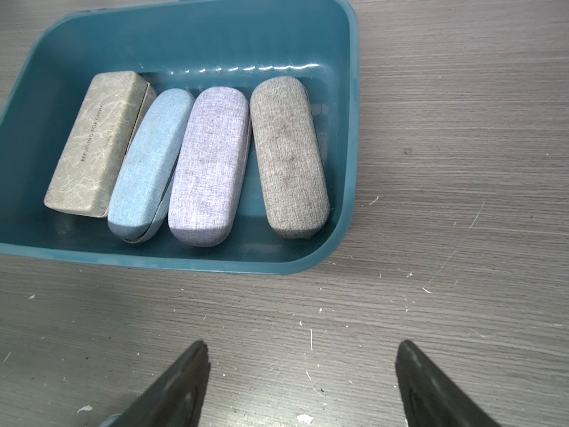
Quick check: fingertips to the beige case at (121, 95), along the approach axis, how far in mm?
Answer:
216
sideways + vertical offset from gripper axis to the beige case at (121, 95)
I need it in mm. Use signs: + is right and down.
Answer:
(-204, -80)
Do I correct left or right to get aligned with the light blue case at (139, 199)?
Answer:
left
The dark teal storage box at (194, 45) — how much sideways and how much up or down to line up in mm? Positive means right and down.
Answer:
(-136, -127)
